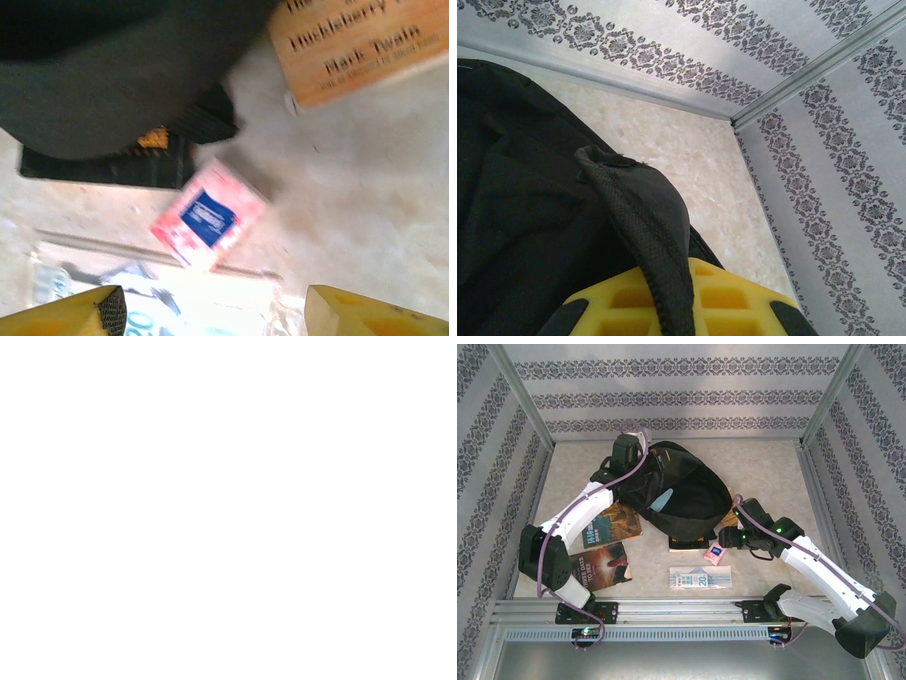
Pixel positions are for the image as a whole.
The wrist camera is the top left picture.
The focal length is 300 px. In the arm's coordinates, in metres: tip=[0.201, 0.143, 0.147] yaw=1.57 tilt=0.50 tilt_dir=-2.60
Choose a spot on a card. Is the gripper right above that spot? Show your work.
Card: pixel (209, 214)
Spot straight below the gripper: (263, 228)
Offset right in the image: about -0.035 m
Offset up in the image: about 0.014 m
Image right, in the arm's axes = (cos(yaw), sin(yaw)) = (cos(1.57), sin(1.57)) = (0.001, 1.000)
Image up, in the arm's axes = (-sin(yaw), cos(yaw)) = (-1.000, 0.001)
Move = offset right * image right + offset up * image up = -0.035 * (0.001, 1.000) + 0.014 * (-1.000, 0.001) = (-0.014, -0.035) m
New position = tip + move = (0.201, 0.143) + (-0.014, -0.035) = (0.187, 0.108) m
Distance to move = sqrt((-0.014)^2 + (-0.035)^2) = 0.038 m
Lined up (within 0.02 m)? 0.038 >= 0.02, so no
